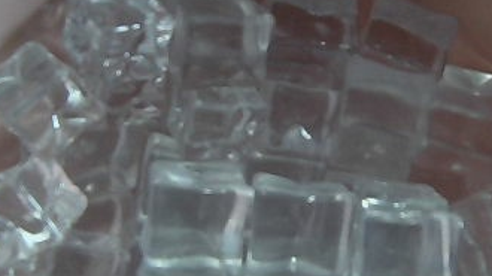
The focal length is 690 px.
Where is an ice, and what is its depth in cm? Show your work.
Pixel: (38, 97)
Edge pixels: (3, 63), (75, 135)
Span in pixels = sqrt((75 - 3)^2 + (135 - 63)^2) = 102 px
Real span ≈ 2.2 cm
Depth = focal length * real span / span in pixels = 690 * 2.2 / 102 = 14.9 cm
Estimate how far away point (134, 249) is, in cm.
16.5
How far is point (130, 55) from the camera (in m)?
0.161
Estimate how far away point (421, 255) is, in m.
0.166
